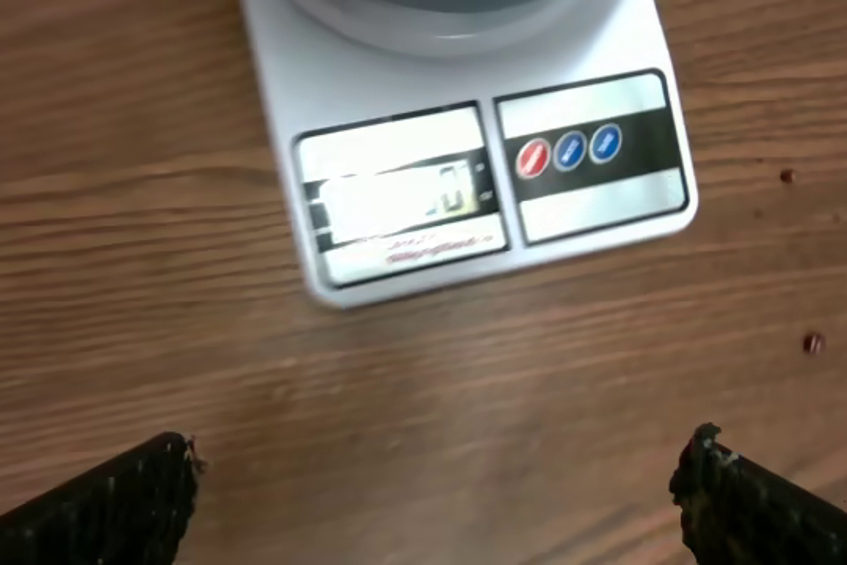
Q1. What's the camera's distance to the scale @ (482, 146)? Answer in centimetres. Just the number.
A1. 18.6

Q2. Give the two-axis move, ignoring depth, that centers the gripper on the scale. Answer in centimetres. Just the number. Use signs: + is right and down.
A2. [1.4, -3.5]

